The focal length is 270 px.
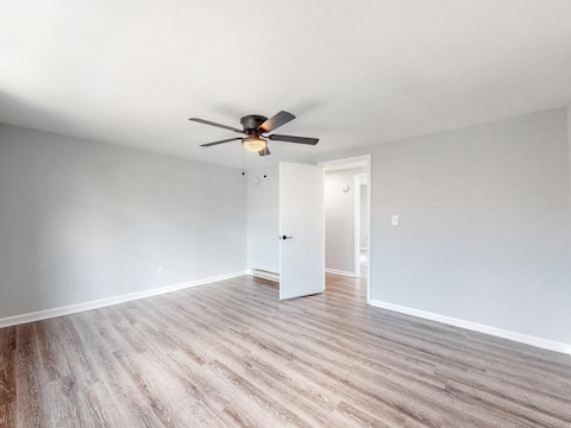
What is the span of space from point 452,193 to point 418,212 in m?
0.43

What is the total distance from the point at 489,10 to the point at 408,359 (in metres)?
2.53

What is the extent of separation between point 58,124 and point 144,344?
2.61 metres

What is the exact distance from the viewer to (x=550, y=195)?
255 cm

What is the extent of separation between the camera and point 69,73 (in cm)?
191

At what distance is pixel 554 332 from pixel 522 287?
444 mm

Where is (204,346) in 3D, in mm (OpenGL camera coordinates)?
(-801, -1304, -2602)

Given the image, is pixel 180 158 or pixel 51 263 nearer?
pixel 51 263

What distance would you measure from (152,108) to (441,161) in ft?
10.6

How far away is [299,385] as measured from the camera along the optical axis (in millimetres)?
2000

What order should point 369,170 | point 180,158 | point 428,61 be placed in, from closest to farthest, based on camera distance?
point 428,61 → point 369,170 → point 180,158

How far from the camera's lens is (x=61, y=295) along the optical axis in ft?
11.0

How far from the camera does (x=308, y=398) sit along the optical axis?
1.86 m

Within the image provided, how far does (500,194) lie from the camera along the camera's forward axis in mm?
2819

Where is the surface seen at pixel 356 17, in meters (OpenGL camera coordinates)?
(0.36, 1.02, -1.37)

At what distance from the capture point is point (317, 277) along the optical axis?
4.36 metres

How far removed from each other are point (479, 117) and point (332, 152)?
197 cm

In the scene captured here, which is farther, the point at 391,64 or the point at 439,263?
the point at 439,263

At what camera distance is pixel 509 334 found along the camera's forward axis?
275 centimetres

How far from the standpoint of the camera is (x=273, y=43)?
1582mm

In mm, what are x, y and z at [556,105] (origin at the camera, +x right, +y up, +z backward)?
(2483, 999, -2458)

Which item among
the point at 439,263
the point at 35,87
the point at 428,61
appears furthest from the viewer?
the point at 439,263

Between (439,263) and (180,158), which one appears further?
(180,158)
